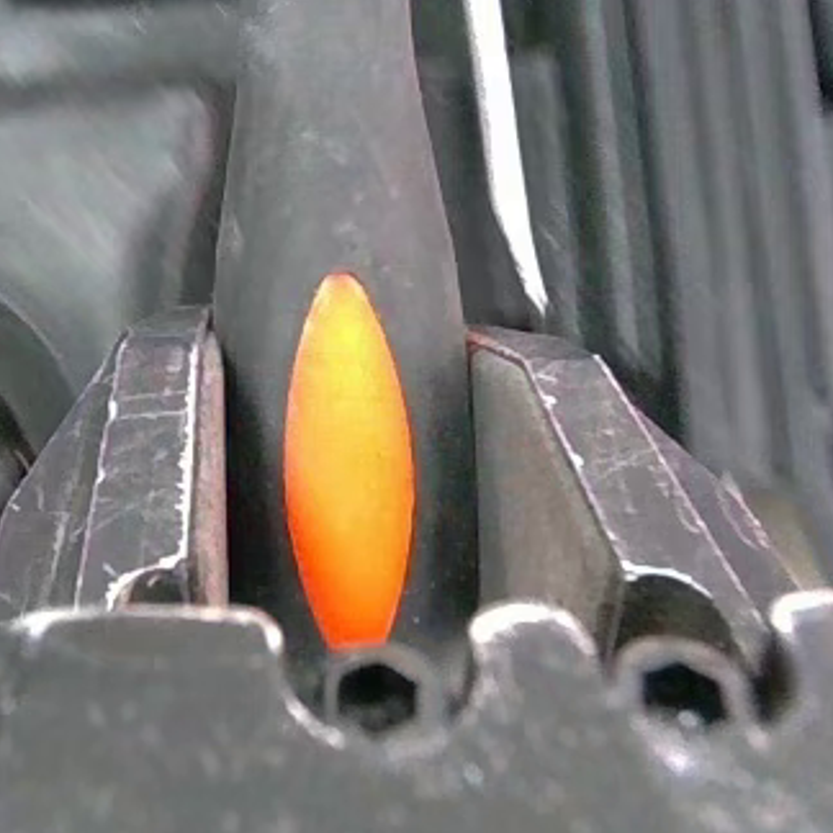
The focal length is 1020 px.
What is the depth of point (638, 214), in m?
0.12
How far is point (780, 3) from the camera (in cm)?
12.6
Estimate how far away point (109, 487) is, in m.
0.07
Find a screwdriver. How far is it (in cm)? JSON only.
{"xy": [338, 291], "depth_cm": 8.6}
